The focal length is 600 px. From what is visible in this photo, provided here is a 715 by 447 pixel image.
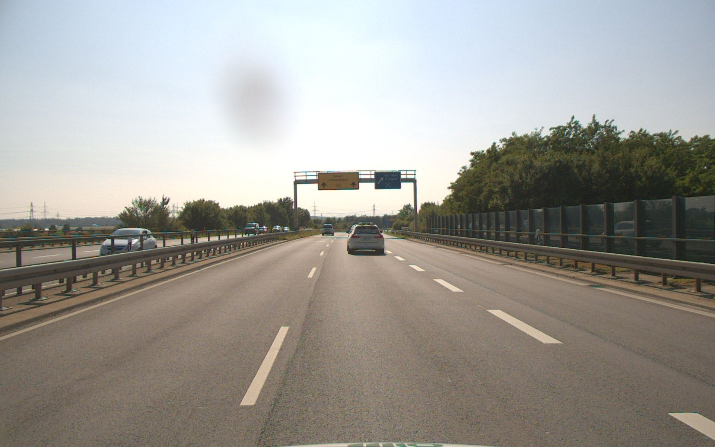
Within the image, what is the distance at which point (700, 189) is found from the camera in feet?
190

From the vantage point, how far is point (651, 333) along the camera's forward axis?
28.1 ft

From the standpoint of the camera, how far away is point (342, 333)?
846 cm

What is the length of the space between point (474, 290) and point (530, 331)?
5.40 meters

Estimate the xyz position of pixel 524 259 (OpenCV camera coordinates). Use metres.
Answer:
(6.59, 1.55, 24.67)

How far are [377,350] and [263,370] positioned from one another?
152 cm

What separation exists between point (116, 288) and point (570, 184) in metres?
49.9

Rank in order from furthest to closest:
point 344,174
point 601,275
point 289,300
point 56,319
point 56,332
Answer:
point 344,174 > point 601,275 > point 289,300 > point 56,319 > point 56,332

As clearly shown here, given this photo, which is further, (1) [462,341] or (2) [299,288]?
(2) [299,288]

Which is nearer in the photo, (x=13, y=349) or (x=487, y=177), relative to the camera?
(x=13, y=349)

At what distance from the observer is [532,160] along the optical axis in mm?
59715

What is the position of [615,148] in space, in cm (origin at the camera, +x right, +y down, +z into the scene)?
(2839, -771, 6781)

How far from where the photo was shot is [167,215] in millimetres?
78732

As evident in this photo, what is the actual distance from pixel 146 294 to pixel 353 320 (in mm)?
5789

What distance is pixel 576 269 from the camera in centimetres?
1932

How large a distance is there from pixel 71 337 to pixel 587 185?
55.4 meters

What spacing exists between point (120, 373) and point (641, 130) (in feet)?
244

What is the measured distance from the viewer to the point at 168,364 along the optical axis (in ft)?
21.9

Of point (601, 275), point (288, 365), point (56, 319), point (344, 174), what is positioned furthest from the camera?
point (344, 174)

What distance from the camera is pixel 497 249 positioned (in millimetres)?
32262

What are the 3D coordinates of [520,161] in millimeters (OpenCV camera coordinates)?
(15671, -5603, 60010)

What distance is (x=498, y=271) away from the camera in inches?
787

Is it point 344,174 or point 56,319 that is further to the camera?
point 344,174
